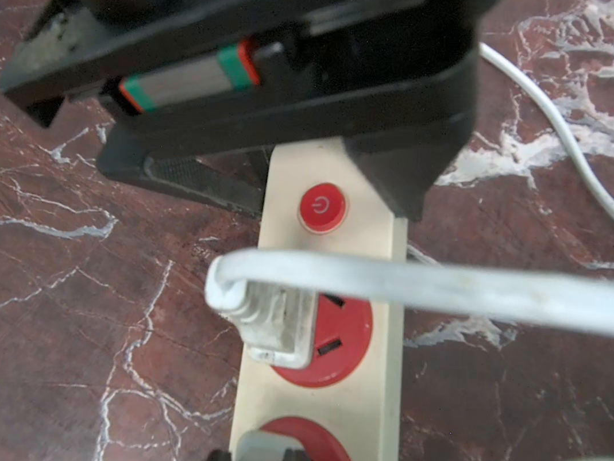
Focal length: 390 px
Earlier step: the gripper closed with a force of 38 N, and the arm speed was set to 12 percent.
Tell me how far into the scene the power strip at [386, 387] sits, measured from the camera. (Unit: m)
=> 0.11 m.
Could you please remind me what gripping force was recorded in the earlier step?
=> The recorded gripping force was 38 N.
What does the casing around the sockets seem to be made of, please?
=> Plastic
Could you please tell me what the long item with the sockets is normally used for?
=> It is normally used to supply electricity to several plugged-in devices.
Tell me whether point [513, 329] is closer to the camera than the red button at [323, 207]. True or false?
=> False.
Of the two, point [559, 76] and point [532, 249], which one is farther back?
=> Point [559, 76].
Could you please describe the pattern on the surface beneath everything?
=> White, marble-like veins
Depth to point [214, 326], please. (Unit: m)
=> 0.15 m.
